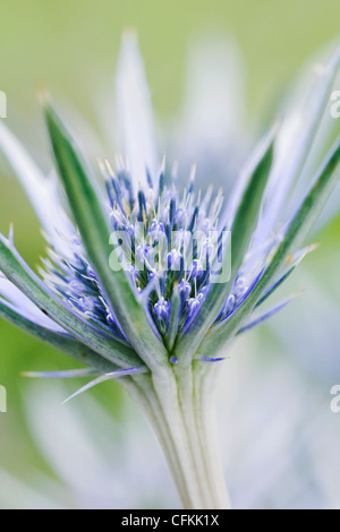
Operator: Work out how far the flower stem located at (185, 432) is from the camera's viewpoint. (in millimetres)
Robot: About 92 mm.
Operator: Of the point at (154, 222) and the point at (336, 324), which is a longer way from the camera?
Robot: The point at (336, 324).
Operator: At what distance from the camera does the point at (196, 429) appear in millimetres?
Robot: About 92 mm.
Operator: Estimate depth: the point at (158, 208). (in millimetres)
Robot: About 96 mm.
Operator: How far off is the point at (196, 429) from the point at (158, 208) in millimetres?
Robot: About 25 mm.
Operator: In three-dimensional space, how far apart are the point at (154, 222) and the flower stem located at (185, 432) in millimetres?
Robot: About 23 mm.
